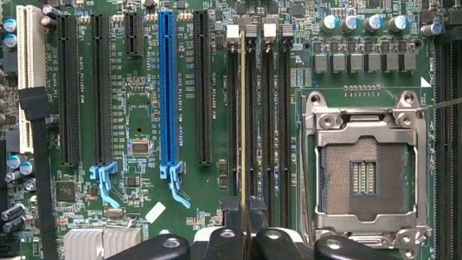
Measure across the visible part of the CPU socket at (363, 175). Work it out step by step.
True size ≈ 7.6 cm
Opposite edges: (300, 176), (426, 175)
Size in pixels = sqrt((426 - 300)^2 + (176 - 175)^2) = 126 px
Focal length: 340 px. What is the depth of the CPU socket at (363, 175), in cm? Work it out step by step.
Depth = focal length * true size / size in pixels = 340 * 7.6 / 126 = 20.5 cm
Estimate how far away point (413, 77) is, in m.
0.203
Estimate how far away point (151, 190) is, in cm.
20.9
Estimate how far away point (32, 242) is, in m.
0.211
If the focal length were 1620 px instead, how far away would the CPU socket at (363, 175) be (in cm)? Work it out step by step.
Depth = focal length * true size / size in pixels = 1620 * 7.6 / 126 = 97.7 cm
